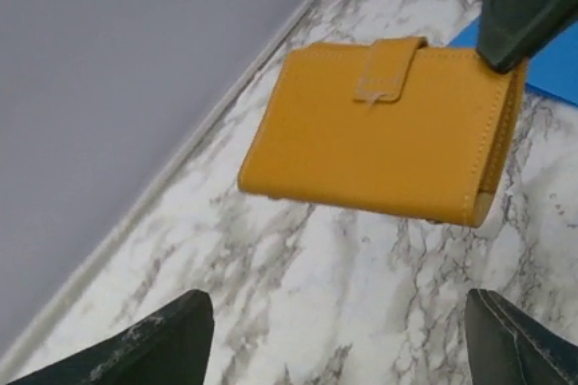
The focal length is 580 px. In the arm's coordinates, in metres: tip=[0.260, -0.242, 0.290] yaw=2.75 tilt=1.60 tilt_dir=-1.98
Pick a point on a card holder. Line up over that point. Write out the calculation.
Card holder: at (386, 131)
Where the gripper would land: below the picture
Offset right in the picture ≈ 0.008 m
Offset up in the picture ≈ 0.094 m
Picture right, in the arm's axes = (cos(yaw), sin(yaw)) = (cos(2.75), sin(2.75)) = (-0.924, 0.382)
Picture up, in the arm's axes = (-sin(yaw), cos(yaw)) = (-0.382, -0.924)
Move = offset right * picture right + offset up * picture up = 0.008 * (-0.924, 0.382) + 0.094 * (-0.382, -0.924) = (-0.043, -0.084) m
New position = tip + move = (0.260, -0.242) + (-0.043, -0.084) = (0.217, -0.326) m
Distance to move = sqrt((-0.043)^2 + (-0.084)^2) = 0.094 m
Lined up before the move (within 0.02 m)? 0.094 >= 0.02, so no
